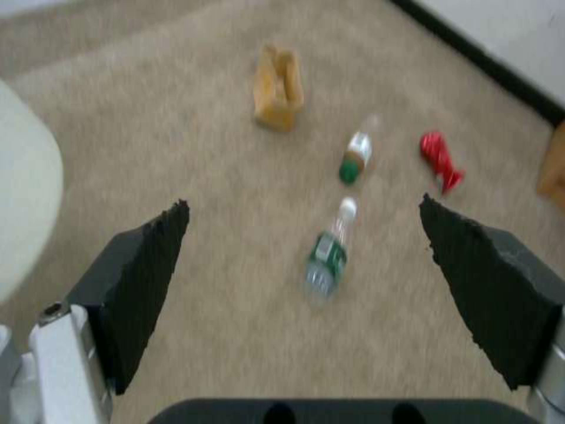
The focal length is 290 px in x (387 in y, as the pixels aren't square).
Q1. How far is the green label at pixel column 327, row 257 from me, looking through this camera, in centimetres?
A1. 47.2 centimetres

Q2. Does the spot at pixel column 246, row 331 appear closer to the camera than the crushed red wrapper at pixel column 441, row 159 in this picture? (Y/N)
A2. Y

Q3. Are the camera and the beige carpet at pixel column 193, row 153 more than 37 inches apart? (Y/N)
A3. N

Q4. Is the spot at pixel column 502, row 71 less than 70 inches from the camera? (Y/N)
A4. Y

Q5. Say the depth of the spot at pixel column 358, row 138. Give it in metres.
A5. 0.637 metres

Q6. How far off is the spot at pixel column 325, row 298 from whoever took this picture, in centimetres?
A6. 50.3 centimetres

